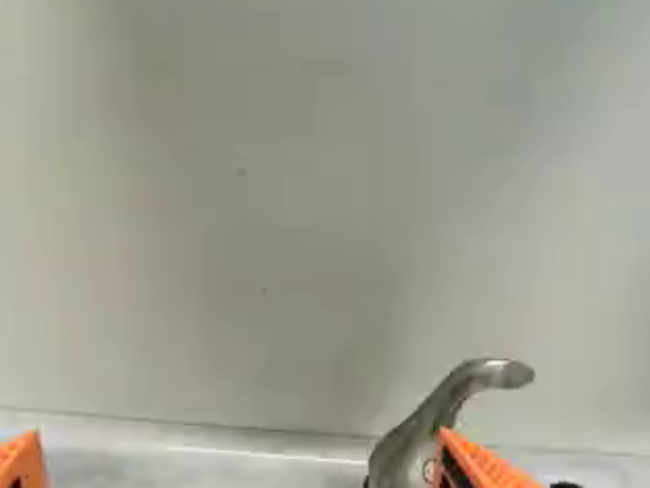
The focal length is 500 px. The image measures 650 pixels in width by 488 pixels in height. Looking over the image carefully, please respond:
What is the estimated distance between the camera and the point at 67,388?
0.328m

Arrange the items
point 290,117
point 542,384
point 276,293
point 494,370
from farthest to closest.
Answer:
point 542,384, point 276,293, point 290,117, point 494,370

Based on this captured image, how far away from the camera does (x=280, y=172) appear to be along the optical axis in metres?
0.275

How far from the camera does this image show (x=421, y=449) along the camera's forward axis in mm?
223

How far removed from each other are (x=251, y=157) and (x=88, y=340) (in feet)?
0.557

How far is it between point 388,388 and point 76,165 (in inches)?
9.59

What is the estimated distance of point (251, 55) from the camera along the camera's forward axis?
25.1 cm

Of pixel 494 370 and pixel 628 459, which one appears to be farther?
pixel 628 459

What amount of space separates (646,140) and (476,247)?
0.089m

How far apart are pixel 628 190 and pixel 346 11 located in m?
0.169

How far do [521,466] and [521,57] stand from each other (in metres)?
0.263

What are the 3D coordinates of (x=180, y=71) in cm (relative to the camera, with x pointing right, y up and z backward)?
(-7.3, 8.4, -25.2)

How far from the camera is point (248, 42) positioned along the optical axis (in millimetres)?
249

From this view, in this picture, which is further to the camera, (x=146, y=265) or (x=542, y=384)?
(x=542, y=384)

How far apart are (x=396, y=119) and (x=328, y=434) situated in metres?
0.221

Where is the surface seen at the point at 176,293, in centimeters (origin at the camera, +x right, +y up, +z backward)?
(-9.5, -3.0, -30.2)

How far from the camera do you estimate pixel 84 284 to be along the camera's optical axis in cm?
29.6

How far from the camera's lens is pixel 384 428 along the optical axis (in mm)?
354

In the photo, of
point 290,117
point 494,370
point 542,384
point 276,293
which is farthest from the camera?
point 542,384

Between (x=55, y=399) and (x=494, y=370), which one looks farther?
(x=55, y=399)

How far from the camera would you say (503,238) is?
29.7 centimetres

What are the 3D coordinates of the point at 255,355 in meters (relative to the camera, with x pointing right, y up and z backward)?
(-0.048, -0.075, -0.323)

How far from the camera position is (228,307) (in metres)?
0.308
